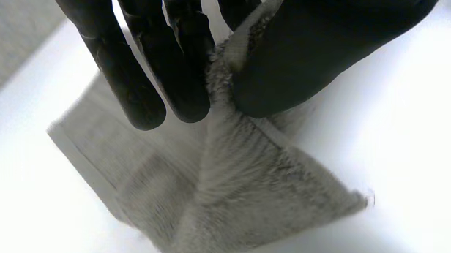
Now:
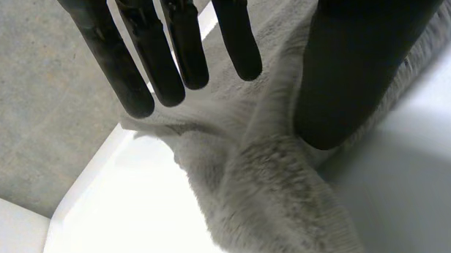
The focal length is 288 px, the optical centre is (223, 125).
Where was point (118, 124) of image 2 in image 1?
[13, 80]
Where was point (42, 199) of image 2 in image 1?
out of view
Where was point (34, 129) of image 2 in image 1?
out of view
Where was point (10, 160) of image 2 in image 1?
out of view
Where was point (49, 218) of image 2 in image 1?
out of view
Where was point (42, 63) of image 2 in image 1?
out of view
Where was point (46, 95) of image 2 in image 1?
out of view
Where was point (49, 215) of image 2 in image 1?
out of view
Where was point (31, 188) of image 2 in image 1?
out of view
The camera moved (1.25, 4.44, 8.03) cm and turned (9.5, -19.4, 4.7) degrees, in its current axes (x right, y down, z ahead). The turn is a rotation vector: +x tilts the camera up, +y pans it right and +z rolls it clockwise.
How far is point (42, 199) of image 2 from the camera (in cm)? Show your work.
Same point in image 1: out of view, so can't triangulate
Estimated depth ≈ 60.8 cm
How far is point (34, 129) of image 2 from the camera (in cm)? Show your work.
Same point in image 1: out of view, so can't triangulate
Estimated depth ≈ 57.8 cm
